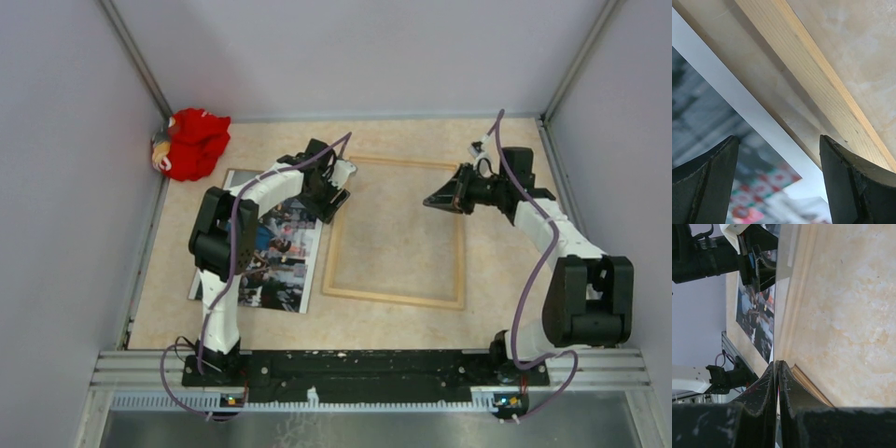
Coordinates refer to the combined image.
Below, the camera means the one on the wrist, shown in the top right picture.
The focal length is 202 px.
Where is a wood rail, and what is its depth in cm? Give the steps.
Pixel: (820, 79)
Edge pixels: (809, 95), (836, 74)
Span in the image = √((836 - 809)² + (95 - 74)²) = 34 px
Physical span ≈ 2.2 cm
Distance from the camera = focal length × physical span / span in the image = 202 × 2.2 / 34 = 13.1 cm
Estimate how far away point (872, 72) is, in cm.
13.1
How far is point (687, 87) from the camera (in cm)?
13.7
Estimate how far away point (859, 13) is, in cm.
11.5
